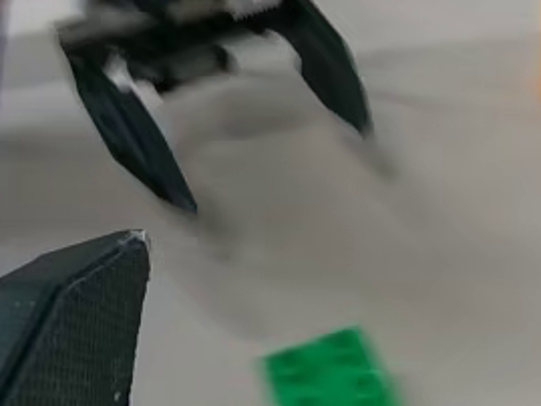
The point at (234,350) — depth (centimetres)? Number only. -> 26.7
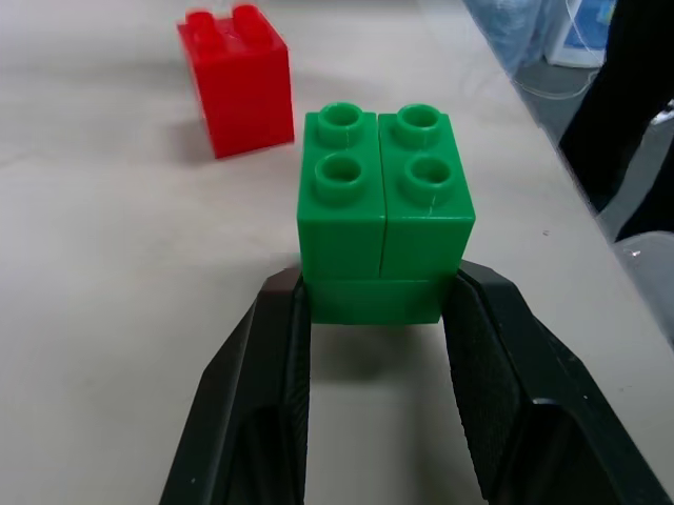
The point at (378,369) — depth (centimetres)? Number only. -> 9.7
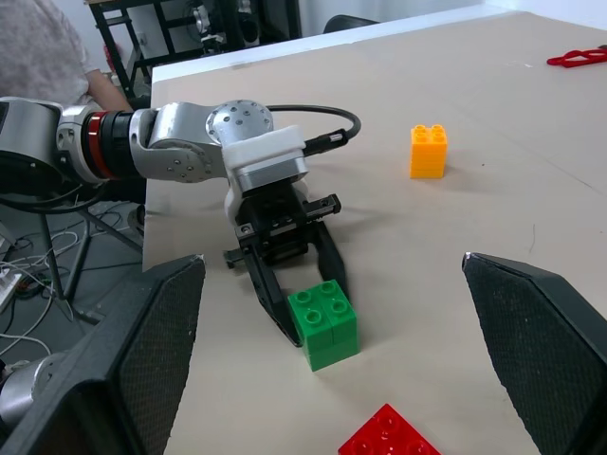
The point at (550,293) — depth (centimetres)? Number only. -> 7.1
